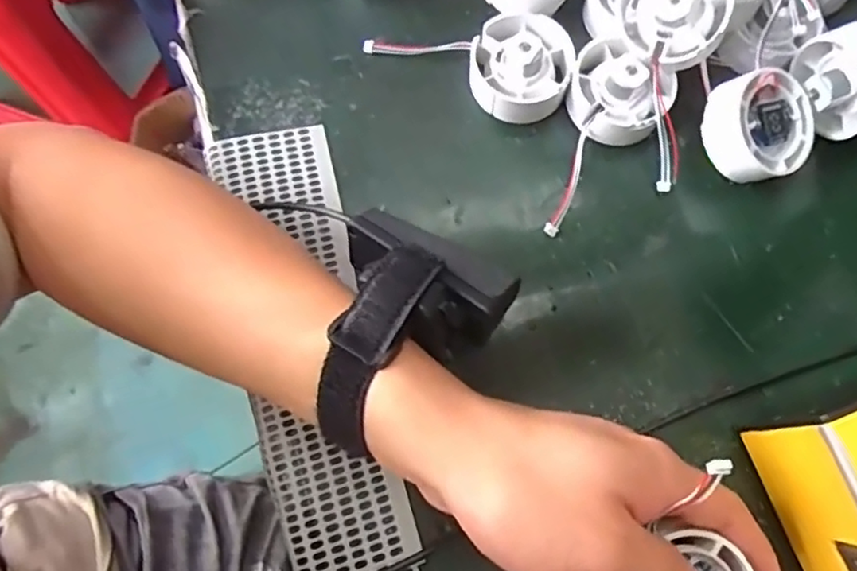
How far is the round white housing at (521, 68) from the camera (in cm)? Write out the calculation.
Edge pixels: (521, 13), (521, 124)
True size ≈ 5.9 cm
Size in pixels = 124 - 13 = 111 px
Focal length ≈ 630 px
Depth = focal length · true size / size in pixels = 630 · 5.9 / 111 = 33.5 cm
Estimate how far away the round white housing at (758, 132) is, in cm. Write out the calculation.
Edge pixels: (759, 68), (759, 181)
True size ≈ 5.8 cm
Size in pixels = 181 - 68 = 113 px
Depth = focal length · true size / size in pixels = 630 · 5.8 / 113 = 32.3 cm
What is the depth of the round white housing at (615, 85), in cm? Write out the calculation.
Edge pixels: (581, 49), (671, 107)
True size ≈ 5.7 cm
Size in pixels = √((671 - 581)² + (107 - 49)²) = 107 px
Depth = focal length · true size / size in pixels = 630 · 5.7 / 107 = 33.6 cm
